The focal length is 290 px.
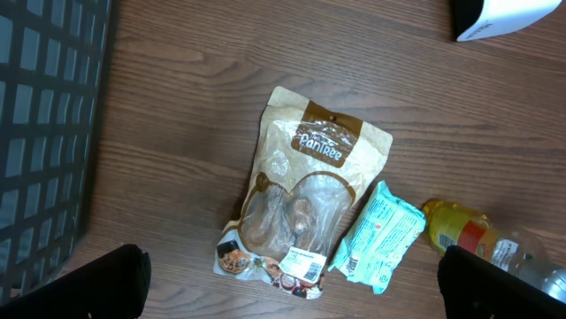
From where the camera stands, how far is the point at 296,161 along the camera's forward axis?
33.2 centimetres

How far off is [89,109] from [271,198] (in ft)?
0.669

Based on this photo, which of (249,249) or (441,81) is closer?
(249,249)

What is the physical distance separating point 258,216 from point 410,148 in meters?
0.207

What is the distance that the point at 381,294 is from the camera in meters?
0.378

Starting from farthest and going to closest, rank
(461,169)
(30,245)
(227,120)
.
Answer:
1. (461,169)
2. (227,120)
3. (30,245)

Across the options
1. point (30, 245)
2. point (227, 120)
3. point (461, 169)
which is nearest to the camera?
point (30, 245)

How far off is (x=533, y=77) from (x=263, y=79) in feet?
1.121

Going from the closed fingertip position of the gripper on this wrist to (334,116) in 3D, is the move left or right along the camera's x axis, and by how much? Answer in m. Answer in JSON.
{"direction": "right", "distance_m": 0.060}

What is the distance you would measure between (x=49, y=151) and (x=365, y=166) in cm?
30.9

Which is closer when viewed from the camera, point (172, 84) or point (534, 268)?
point (534, 268)

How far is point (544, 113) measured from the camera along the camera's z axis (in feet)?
1.204

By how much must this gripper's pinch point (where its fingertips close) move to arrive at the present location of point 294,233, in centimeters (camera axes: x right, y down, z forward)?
(1.3, 4.8, 22.9)

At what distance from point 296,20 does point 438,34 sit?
174 millimetres

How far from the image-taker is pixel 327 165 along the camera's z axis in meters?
0.340

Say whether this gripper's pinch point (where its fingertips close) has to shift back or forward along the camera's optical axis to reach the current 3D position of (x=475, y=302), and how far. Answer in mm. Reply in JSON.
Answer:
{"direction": "back", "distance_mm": 18}

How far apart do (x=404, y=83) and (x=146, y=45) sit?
309 mm

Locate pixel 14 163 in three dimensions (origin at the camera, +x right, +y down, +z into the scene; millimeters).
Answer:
(-181, 2, 191)

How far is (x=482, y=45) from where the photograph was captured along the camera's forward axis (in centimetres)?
35.3

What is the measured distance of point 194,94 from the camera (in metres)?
0.335

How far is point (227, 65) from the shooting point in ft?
1.099

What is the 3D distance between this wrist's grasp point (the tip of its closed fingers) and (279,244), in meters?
0.234

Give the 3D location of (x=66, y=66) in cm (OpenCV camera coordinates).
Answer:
(-17.4, -7.5, 22.7)

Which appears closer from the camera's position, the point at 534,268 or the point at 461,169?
the point at 534,268

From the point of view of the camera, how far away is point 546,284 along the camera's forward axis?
0.213 metres

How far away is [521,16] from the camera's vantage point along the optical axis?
304mm

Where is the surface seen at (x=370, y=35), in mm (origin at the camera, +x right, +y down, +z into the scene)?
(104, -149, 343)
